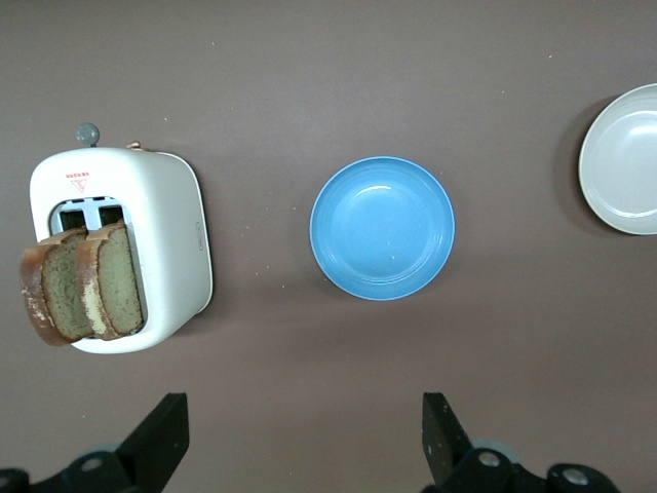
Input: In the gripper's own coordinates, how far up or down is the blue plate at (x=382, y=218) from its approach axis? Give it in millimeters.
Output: up by 73
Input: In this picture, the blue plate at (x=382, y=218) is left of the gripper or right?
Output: right
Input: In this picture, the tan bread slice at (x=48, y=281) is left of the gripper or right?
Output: left
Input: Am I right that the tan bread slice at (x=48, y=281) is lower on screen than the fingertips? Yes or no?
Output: no
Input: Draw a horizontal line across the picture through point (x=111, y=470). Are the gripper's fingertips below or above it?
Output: above
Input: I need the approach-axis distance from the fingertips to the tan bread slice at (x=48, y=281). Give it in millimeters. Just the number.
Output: 195
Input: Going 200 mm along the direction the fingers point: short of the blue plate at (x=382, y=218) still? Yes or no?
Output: yes
